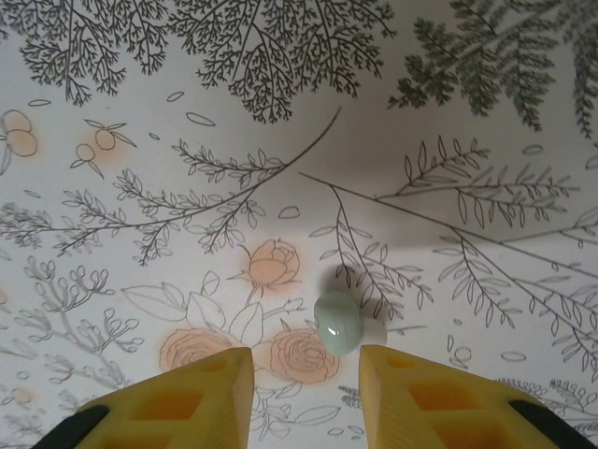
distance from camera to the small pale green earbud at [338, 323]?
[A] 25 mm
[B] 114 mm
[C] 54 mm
[B] 114 mm
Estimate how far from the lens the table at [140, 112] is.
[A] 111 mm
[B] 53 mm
[A] 111 mm
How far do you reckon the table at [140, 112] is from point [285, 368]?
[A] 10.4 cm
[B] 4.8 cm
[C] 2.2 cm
[A] 10.4 cm
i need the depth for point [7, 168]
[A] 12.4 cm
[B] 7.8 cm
[A] 12.4 cm
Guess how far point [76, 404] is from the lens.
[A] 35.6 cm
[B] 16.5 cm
[B] 16.5 cm
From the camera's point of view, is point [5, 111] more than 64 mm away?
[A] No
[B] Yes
[B] Yes
